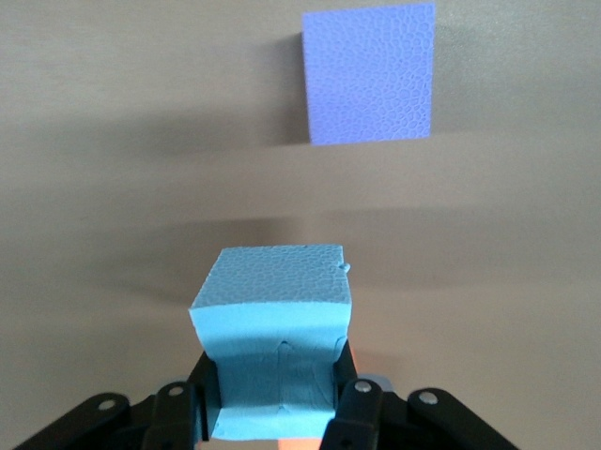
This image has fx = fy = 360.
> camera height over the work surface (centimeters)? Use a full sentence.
The camera is 24.2 centimeters above the work surface.
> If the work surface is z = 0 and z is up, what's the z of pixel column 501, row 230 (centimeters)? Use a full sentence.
Pixel column 501, row 230 is 0.0 centimeters above the work surface.
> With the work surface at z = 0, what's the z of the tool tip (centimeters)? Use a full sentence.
To bring its tips level with the work surface, the hand must descend 11.3 centimeters.
